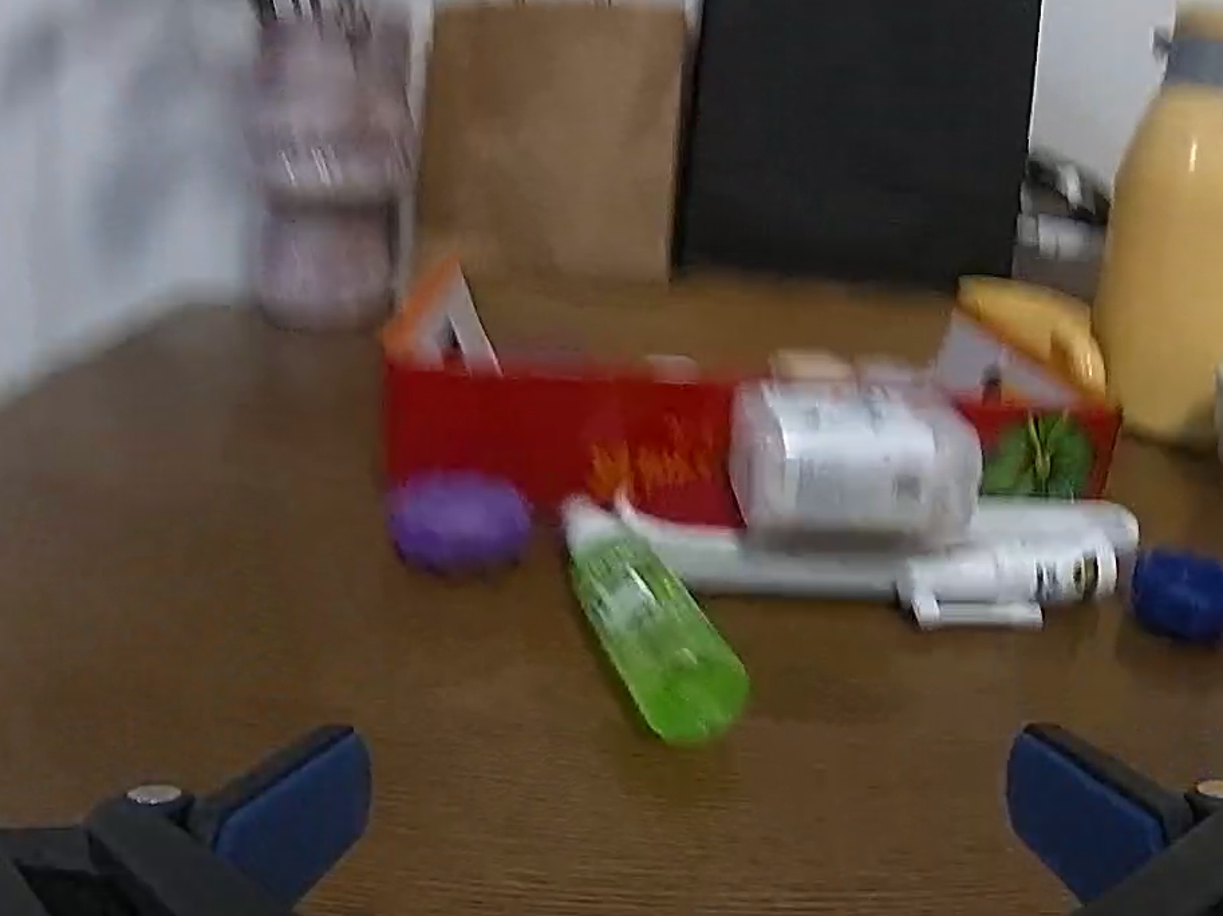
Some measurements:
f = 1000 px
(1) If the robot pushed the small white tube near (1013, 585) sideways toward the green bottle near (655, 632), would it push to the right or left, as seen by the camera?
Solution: Left.
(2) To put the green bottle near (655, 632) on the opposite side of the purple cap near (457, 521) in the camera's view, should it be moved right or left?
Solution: Left.
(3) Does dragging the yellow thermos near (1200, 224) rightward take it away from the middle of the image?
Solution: Yes.
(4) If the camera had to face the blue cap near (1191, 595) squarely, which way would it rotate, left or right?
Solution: Right.
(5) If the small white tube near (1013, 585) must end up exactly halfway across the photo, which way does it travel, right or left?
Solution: Left.
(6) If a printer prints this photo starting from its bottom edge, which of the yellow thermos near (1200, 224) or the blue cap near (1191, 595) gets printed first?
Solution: The blue cap.
